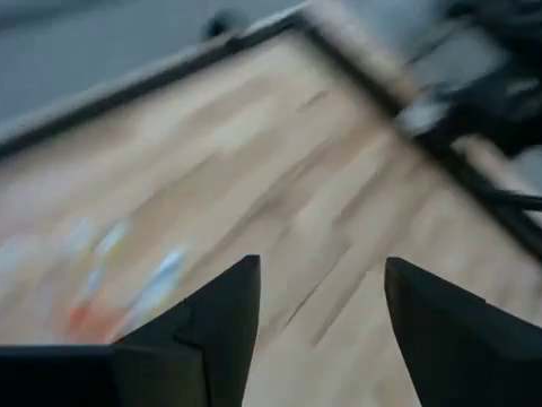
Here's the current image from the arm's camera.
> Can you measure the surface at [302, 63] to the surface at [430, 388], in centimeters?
Around 67.6cm.
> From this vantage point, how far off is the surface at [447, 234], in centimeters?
Its depth is about 60.2cm.
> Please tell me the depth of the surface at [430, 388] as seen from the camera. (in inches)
Roughly 3.0in from the viewpoint.
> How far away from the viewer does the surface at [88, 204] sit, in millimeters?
432mm or so.
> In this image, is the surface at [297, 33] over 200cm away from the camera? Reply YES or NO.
NO
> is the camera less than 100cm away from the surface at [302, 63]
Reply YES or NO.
YES
